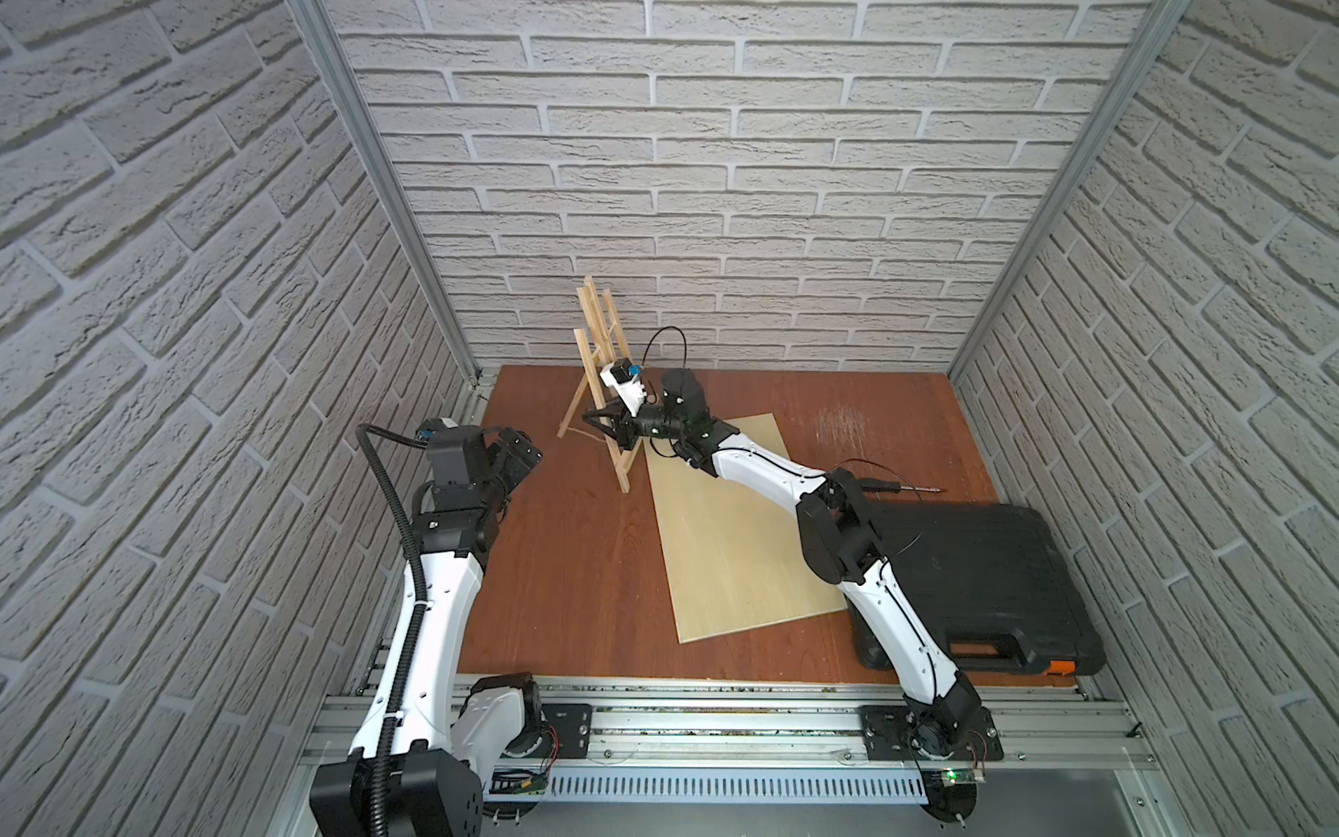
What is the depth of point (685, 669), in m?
0.816
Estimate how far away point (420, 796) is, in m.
0.370
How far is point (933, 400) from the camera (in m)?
1.204
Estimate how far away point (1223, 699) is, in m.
0.638
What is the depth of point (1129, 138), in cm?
77.7
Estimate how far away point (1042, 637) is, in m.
0.780
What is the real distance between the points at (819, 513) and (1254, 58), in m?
0.746
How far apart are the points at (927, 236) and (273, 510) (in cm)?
117.4
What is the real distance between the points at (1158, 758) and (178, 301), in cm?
138.7
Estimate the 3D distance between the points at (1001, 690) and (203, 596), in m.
1.111
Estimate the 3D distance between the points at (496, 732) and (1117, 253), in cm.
110.8
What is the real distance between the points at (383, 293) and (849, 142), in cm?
86.1
